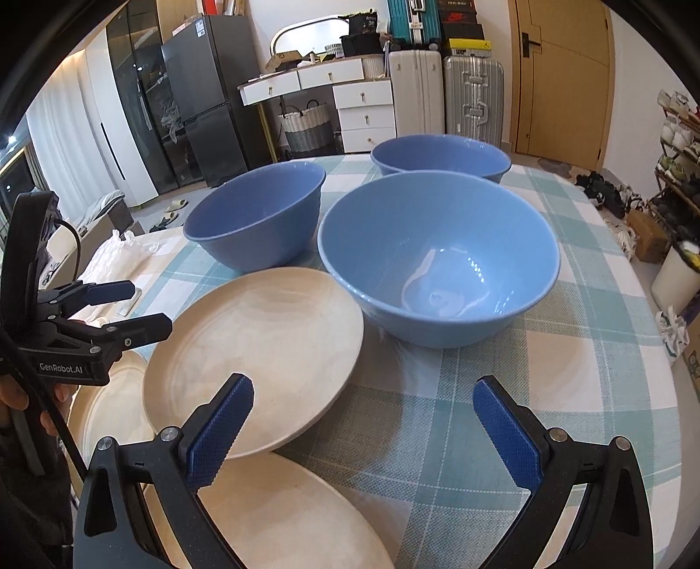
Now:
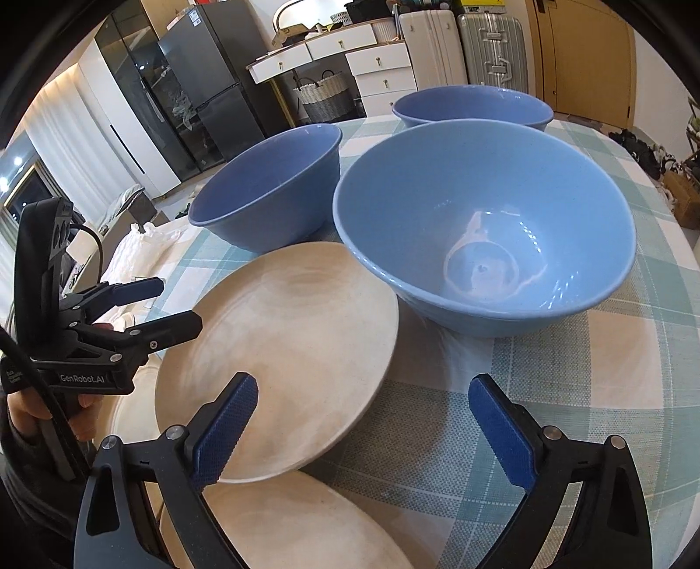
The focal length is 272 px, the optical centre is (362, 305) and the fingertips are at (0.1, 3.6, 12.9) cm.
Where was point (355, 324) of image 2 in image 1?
[325, 337]
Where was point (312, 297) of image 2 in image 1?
[289, 314]
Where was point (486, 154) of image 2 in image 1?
[445, 201]
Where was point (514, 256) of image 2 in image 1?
[462, 285]
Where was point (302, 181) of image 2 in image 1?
[288, 214]
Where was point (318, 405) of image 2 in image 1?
[292, 403]
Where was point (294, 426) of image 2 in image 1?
[271, 420]
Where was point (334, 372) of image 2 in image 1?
[305, 376]
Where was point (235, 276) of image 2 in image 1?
[219, 291]
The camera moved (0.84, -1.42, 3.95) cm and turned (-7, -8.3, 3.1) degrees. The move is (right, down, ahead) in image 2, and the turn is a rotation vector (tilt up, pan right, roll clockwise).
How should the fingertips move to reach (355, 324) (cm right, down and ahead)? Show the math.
Same point in image 1: (325, 337)
Lens distortion: small
Corrected for the turn = (325, 337) rotated by (7, 8.3, -3.1) degrees = (366, 304)
Disparity in y = 304 − 324 = -20 px
Pixels from centre = 304 − 305 = -1 px
Depth = (focal length × move down − pixels from centre × move ahead) ÷ disparity = (272 × (-1.42) − (-1) × 3.95) ÷ (-20) = (-386.24 − (-3.95)) ÷ (-20) = -382.29 ÷ (-20) = 19.1 cm
Right of the camera = (x − centre x) × depth ÷ focal length = (355 − 362) × 19.1 ÷ 272 = -0.5 cm
Down from the camera = (y − centre y) × depth ÷ focal length = (324 − 305) × 19.1 ÷ 272 = 1.3 cm
Offset = (right, down, depth) − fingertips = (-0.5, 1.3, 19.1) − (0.1, 3.6, 12.9) = (-0.6, -2.3, 6.2) cm
Between the fingers? no
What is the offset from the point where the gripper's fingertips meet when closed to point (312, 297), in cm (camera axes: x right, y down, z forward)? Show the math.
Same point in image 1: (289, 314)
Lens distortion: too large to triangulate
Estimated depth ≈ 23.0 cm
Right of the camera = (x − centre x) × depth ÷ focal length = (312 − 362) × 23.0 ÷ 272 = -4.2 cm
Down from the camera = (y − centre y) × depth ÷ focal length = (297 − 305) × 23.0 ÷ 272 = -0.7 cm
Offset = (right, down, depth) − fingertips = (-4.2, -0.7, 23.0) − (0.1, 3.6, 12.9) = (-4.3, -4.3, 10.1) cm
Between the fingers? no
